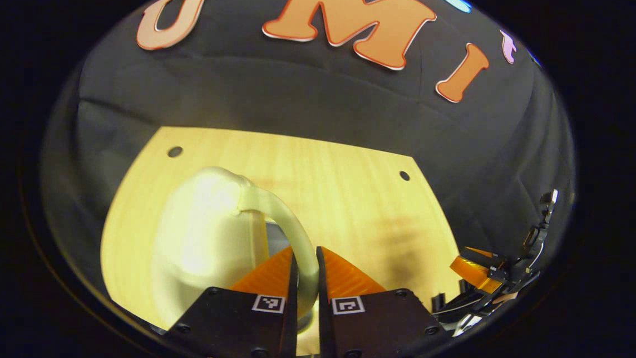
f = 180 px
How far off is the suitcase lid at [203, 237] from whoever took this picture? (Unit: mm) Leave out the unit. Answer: 110
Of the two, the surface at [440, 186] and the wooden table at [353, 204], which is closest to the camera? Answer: wooden table at [353, 204]
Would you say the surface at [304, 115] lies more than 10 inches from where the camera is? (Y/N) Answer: Y
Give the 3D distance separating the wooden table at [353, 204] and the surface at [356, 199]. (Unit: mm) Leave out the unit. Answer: 25
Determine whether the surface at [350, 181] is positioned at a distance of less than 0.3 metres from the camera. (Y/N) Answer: N
